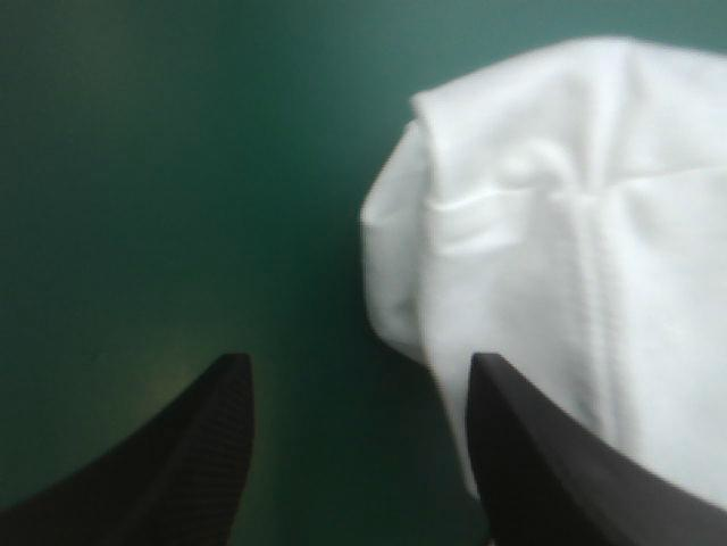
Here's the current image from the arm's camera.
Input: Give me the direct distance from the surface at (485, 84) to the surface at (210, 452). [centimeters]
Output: About 8.6 centimeters apart.
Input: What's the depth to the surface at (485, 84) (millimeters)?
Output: 115 millimeters from the camera.
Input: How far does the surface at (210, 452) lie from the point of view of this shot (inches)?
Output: Somewhere near 3.6 inches.
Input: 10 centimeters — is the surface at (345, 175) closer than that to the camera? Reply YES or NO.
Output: NO
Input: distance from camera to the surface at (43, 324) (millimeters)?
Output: 190 millimeters from the camera.
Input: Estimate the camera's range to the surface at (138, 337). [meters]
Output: The surface at (138, 337) sits about 0.188 meters away.
